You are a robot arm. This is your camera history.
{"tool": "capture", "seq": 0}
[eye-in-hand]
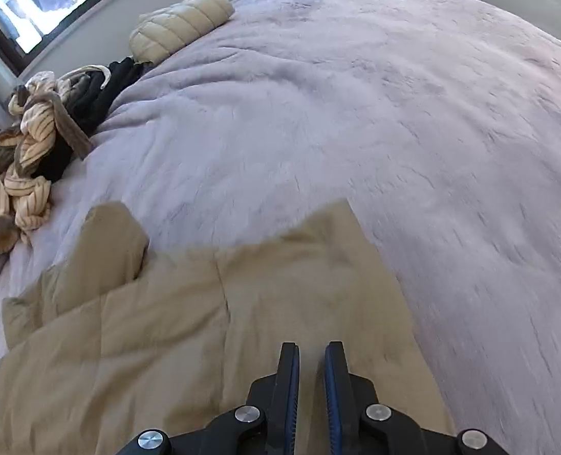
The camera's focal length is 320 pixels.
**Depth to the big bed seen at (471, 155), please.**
208 mm.

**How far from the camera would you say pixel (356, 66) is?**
343 mm.

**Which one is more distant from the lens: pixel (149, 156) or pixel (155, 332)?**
Pixel (149, 156).

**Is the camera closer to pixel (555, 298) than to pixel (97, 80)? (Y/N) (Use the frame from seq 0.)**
Y.

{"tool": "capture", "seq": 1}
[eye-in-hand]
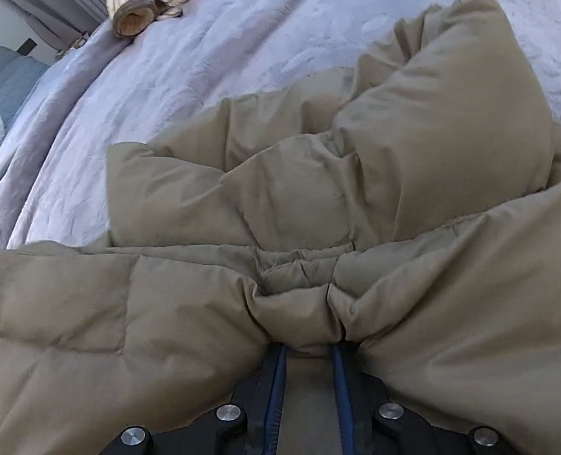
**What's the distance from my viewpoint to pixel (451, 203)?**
103 mm.

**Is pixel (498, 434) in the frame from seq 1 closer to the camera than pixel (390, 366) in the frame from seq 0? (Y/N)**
Y.

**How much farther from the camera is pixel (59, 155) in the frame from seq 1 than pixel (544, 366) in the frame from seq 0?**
360 mm.

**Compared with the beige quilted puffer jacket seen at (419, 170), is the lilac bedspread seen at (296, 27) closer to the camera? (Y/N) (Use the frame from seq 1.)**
N.

